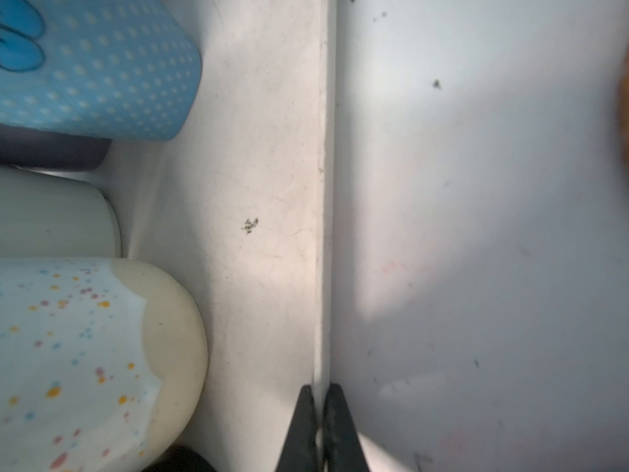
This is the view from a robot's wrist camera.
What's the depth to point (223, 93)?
12.2 cm
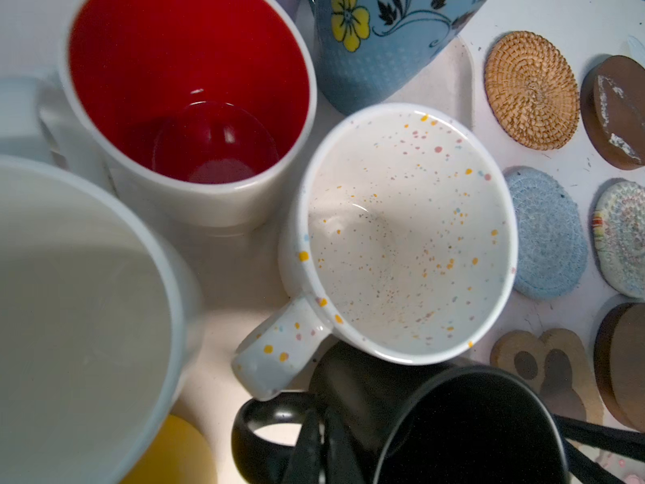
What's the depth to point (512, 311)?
22.5 cm
